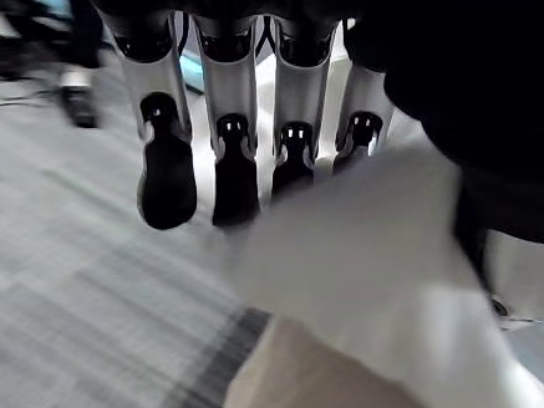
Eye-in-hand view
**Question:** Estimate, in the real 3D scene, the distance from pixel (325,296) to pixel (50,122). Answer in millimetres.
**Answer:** 1339

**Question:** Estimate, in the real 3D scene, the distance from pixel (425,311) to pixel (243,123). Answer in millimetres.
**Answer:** 71

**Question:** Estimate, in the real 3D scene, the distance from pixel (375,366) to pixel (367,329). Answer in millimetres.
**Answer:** 8

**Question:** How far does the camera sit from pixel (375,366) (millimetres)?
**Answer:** 84

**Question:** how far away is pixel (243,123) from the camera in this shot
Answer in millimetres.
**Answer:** 112

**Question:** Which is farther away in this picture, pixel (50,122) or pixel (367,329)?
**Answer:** pixel (50,122)

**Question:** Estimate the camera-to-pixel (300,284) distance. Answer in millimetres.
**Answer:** 112

